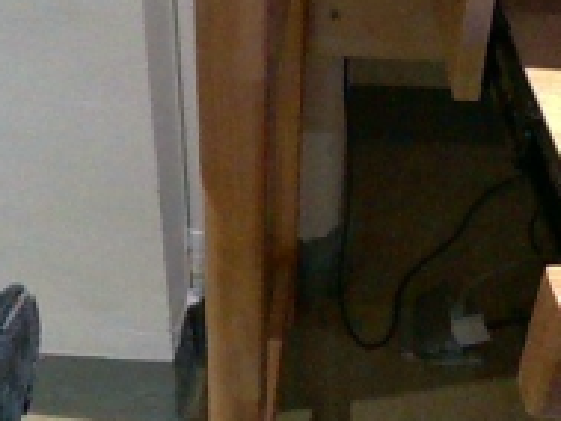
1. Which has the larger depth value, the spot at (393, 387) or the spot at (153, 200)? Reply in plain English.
Farther: the spot at (393, 387)
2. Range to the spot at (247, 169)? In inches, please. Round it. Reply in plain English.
18 in from the camera.
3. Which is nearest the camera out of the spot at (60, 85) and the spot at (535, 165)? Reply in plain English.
Looks like the spot at (535, 165).
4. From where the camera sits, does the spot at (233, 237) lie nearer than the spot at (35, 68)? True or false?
True.
